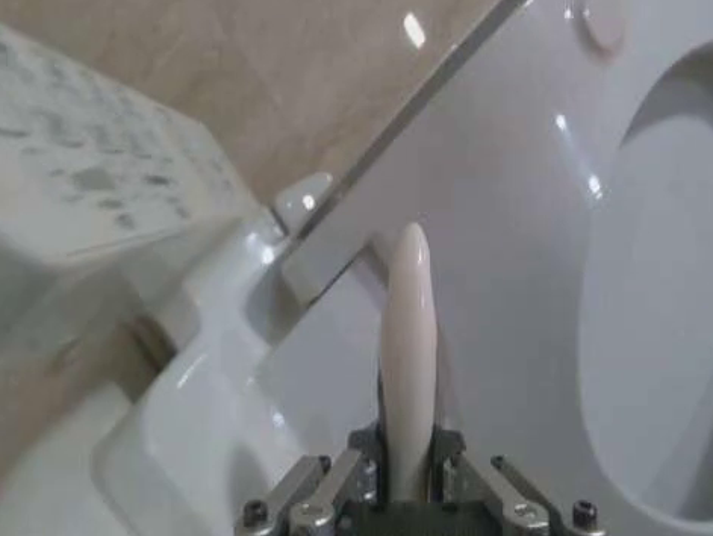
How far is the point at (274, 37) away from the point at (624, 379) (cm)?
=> 42.9 cm or so.
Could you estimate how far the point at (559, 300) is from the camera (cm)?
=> 25.7 cm, roughly.
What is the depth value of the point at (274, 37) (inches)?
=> Approximately 21.5 in.
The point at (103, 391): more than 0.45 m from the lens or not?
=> Nope
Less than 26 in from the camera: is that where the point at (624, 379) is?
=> Yep
